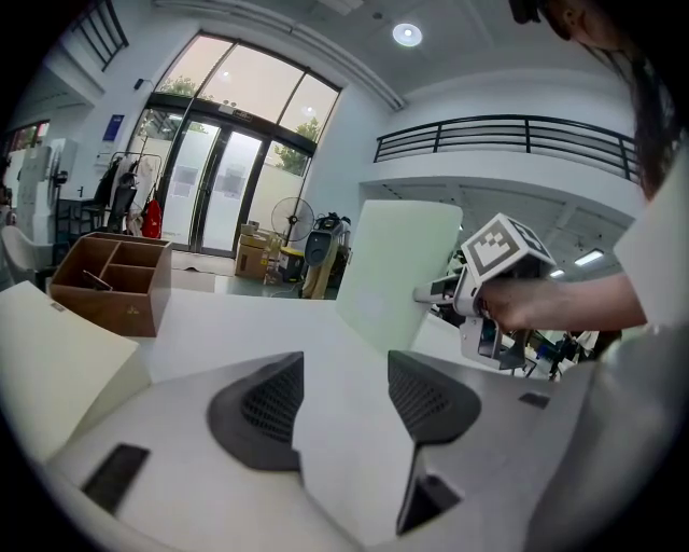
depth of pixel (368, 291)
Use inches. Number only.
14.5
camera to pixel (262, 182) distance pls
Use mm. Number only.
2635
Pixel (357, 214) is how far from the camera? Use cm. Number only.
373.5
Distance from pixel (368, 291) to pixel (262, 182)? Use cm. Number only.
329.0
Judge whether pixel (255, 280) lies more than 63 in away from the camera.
yep
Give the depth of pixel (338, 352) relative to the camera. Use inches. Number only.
11.7
